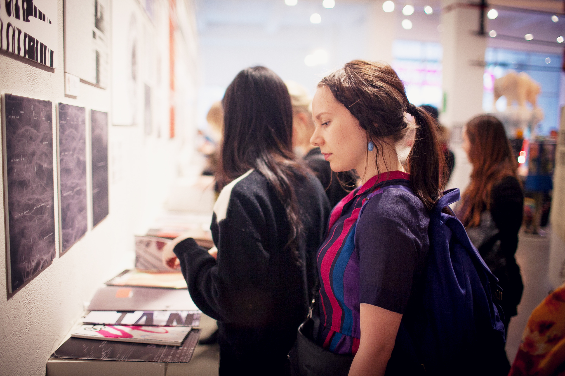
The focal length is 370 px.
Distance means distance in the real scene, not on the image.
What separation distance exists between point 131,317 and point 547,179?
3862 mm

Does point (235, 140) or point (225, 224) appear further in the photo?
point (235, 140)

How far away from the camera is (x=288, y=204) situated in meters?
1.19

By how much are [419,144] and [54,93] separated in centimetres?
102

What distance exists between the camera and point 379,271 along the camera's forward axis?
784mm

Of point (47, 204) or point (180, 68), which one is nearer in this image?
point (47, 204)

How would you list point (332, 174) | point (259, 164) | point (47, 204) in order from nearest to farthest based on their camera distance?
point (47, 204), point (259, 164), point (332, 174)

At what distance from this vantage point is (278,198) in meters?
1.18

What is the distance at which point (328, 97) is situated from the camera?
1007mm

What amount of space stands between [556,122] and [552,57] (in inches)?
85.3

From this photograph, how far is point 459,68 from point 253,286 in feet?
21.0

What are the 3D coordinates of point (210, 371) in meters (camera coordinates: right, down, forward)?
(-0.23, 0.58, 1.17)

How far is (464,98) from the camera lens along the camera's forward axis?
6.25 meters

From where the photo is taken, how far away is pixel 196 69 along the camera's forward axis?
9.28 meters

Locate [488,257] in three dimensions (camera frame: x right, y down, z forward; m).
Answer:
(1.07, 0.36, 1.93)

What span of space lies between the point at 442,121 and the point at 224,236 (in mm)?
6316

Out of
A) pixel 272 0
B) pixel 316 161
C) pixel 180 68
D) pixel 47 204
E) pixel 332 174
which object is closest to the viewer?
pixel 47 204

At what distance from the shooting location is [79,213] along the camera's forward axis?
127 cm

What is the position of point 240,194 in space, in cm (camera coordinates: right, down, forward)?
(-13, 2, 110)

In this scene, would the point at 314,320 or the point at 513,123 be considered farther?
the point at 513,123

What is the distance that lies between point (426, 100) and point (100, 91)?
10.3 meters

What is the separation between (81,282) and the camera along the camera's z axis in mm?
1365

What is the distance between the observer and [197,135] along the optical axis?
912 centimetres
